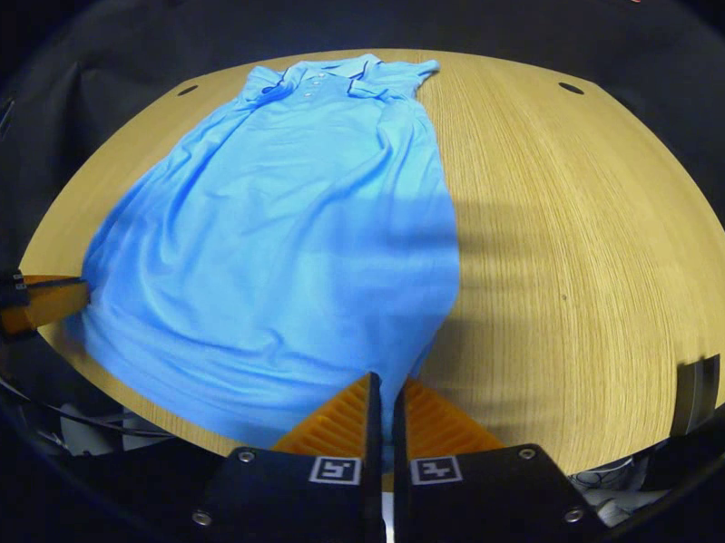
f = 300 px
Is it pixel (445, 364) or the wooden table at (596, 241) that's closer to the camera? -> Pixel (445, 364)
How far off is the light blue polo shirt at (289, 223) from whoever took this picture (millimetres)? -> 195 millimetres
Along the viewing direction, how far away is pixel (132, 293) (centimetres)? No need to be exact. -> 17 centimetres
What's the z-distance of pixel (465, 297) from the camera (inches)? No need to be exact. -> 6 inches
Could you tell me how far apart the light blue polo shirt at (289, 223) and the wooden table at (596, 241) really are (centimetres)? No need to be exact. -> 23 centimetres
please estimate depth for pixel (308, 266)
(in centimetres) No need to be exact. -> 17 centimetres
